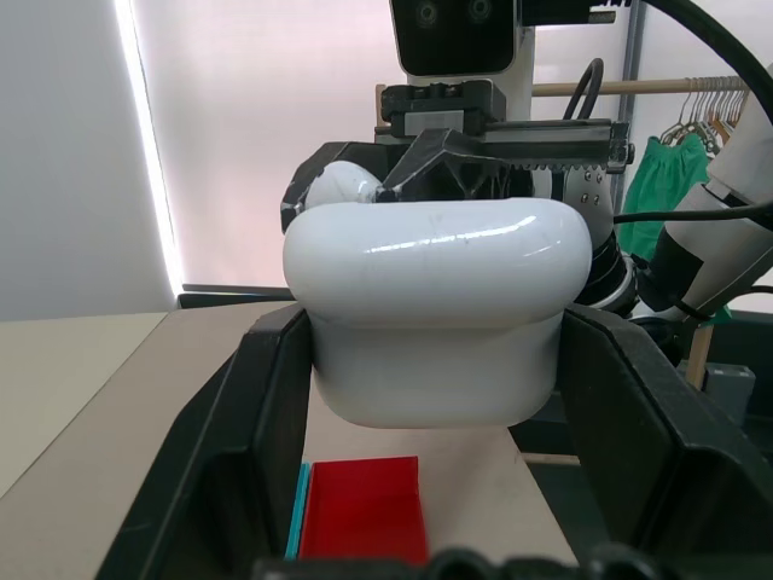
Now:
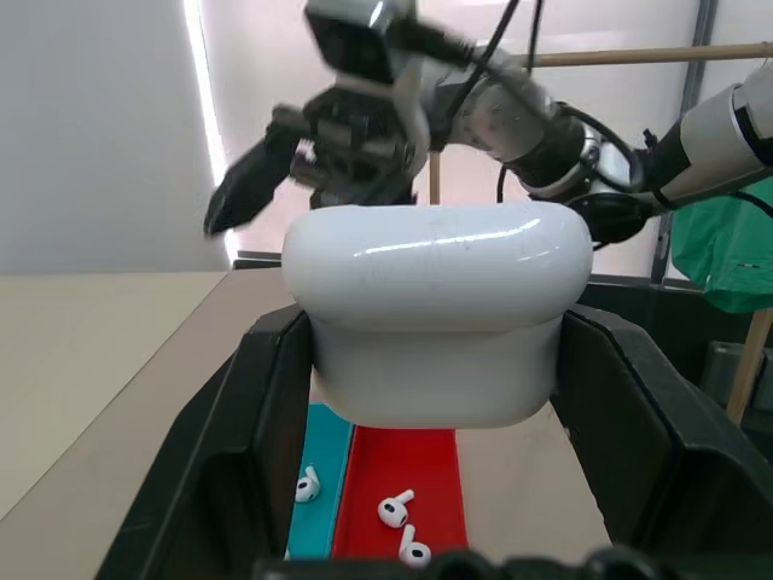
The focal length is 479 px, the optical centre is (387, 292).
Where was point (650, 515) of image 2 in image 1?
on the gripper
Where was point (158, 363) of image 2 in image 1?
[93, 411]
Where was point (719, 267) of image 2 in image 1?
hidden
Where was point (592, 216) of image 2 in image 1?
hidden
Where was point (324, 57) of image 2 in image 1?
moved
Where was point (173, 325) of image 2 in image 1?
[110, 369]
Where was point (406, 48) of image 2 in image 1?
moved
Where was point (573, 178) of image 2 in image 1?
hidden
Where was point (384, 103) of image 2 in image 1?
moved
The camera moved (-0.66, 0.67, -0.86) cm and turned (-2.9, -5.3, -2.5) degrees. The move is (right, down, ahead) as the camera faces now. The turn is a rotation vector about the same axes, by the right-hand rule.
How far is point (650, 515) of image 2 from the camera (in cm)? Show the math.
Match in image 1: it moves with the camera, so can't triangulate
Depth ≈ 6.5 cm
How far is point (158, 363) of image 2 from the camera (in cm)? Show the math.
Match in image 1: (93, 411)
Lens distortion: small
Without the rotation = (93, 411) rotated by (2.9, 5.3, 2.5) degrees = (149, 369)
Disparity in x = 149 - 158 = -9 px, too small to triangulate
Depth ≈ 47.7 cm
